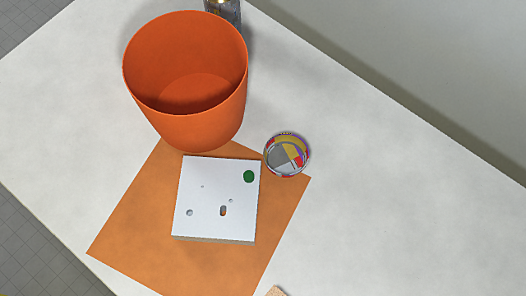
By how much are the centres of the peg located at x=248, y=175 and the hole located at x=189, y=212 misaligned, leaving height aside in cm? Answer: 11.1
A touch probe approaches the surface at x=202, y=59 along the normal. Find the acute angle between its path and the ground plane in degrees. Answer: 6
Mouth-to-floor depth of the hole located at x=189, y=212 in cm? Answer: 1.3
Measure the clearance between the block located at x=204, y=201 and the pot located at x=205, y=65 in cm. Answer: 1.5
